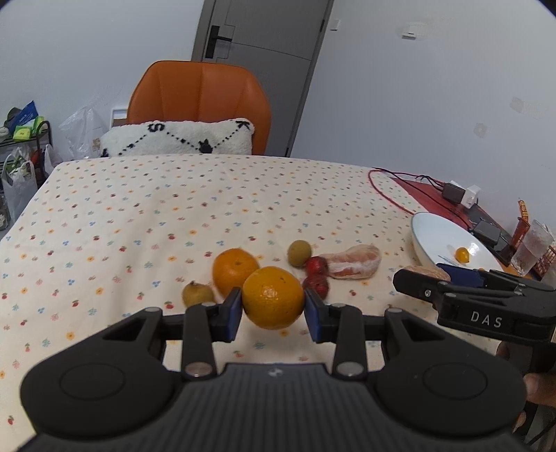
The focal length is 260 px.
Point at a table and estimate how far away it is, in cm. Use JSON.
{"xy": [139, 215], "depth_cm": 26.9}
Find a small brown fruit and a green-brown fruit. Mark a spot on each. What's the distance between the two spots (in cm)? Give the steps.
Small brown fruit: pixel (197, 294), depth ≈ 18.3 cm
Green-brown fruit: pixel (300, 253), depth ≈ 25.7 cm
Gap in the image plane ≈ 8.6 cm
Depth gap = 25.7 - 18.3 = 7.4 cm
Distance = √(gap in the image plane² + depth gap²) = √(8.6² + 7.4²) = 11.3 cm
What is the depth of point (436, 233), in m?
0.375
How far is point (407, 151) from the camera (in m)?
1.034
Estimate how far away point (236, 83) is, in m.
0.769
